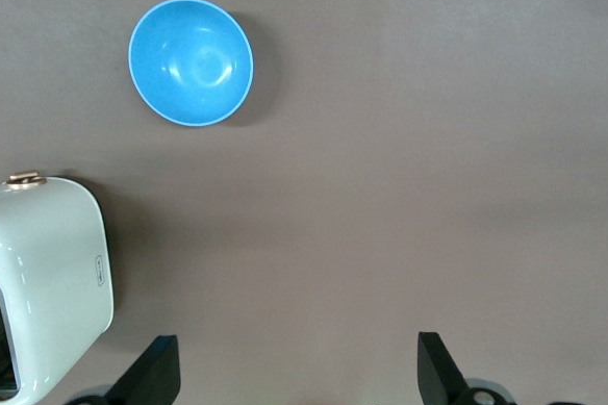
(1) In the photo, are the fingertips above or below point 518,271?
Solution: Below.
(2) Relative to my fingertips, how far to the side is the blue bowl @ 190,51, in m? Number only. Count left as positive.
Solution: 0.152
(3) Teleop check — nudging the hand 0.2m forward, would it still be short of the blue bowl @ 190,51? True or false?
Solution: True.
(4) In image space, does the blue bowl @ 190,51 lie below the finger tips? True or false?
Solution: False.
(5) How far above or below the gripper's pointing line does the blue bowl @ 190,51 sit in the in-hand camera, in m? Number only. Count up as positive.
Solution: 0.197
